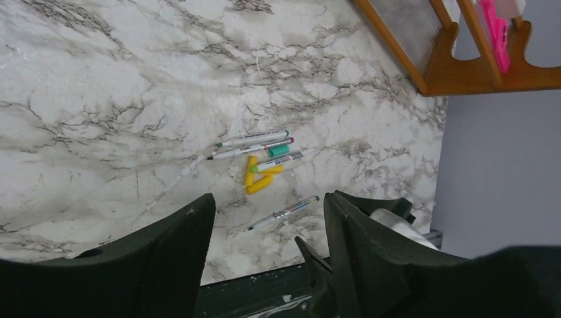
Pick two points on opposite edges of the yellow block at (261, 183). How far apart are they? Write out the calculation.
Physical size ≈ 4.4 cm
Endpoints: (246, 192), (273, 177)
Size in pixels = sqrt((273 - 246)^2 + (192 - 177)^2) = 31 px
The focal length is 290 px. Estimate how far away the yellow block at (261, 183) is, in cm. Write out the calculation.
Distance from the camera = focal length * physical size / size in pixels = 290 * 4.4 / 31 = 41.2 cm
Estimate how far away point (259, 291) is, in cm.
43.9
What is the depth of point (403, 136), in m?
0.625
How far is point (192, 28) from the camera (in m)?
0.332
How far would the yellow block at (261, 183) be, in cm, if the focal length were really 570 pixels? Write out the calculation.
Distance from the camera = focal length * physical size / size in pixels = 570 * 4.4 / 31 = 80.9 cm
